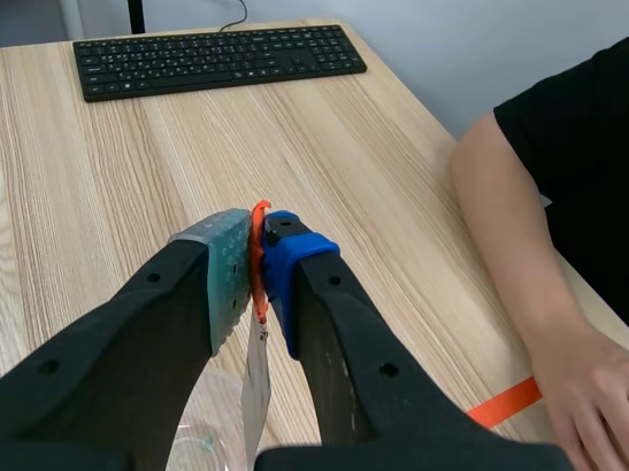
Estimate depth: the black keyboard seen at 220,58. I need it in cm.
63.4 cm.

Estimate depth: the point at 235,139. I need it in cm.
55.9 cm.

Estimate depth: the point at 616,148. I need it in cm.
47.3 cm.

